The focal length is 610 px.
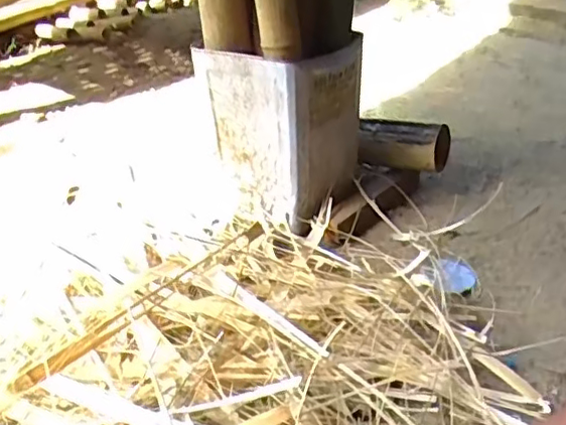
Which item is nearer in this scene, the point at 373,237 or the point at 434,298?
the point at 434,298

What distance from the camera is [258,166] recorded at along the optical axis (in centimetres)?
124.0

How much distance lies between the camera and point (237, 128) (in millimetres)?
1225

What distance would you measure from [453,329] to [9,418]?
640mm

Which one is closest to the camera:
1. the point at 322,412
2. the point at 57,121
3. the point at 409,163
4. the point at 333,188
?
the point at 322,412

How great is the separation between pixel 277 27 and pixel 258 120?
19.5 centimetres

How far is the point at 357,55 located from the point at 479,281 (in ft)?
1.625

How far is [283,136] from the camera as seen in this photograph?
1.153m

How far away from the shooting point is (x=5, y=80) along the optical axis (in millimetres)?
2335

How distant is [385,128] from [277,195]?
12.62 inches

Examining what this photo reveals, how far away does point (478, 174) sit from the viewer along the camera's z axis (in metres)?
1.485

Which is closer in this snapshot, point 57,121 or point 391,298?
point 391,298

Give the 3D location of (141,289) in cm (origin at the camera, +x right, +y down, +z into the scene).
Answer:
(-21.6, 11.7, 92.3)

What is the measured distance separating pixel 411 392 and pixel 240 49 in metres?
0.689

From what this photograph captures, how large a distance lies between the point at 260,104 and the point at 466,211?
0.535m

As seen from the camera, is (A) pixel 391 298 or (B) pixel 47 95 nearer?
(A) pixel 391 298

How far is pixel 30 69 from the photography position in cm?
239.4

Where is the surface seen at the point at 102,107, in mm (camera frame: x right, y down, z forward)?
(-579, -337, 1939)

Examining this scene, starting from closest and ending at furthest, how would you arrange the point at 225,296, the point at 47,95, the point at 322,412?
1. the point at 322,412
2. the point at 225,296
3. the point at 47,95

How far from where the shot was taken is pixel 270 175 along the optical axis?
1233mm

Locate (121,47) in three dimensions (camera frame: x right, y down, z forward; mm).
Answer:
(-700, -713, 2621)

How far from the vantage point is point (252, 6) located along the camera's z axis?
3.532ft

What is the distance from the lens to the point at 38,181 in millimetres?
1641
